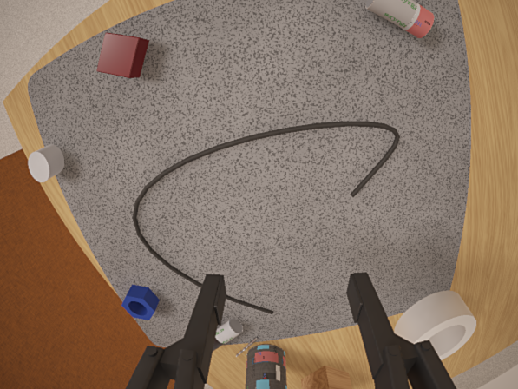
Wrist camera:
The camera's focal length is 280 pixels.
State whether the block at (122, 55) appears left or right of the gripper. Left, as far as I can tell.
The battery at (227, 332) - right of the hand or not? (yes/no) No.
lateral offset of the can at (265, 377) from the gripper fingers? I'd say 1.3cm left.
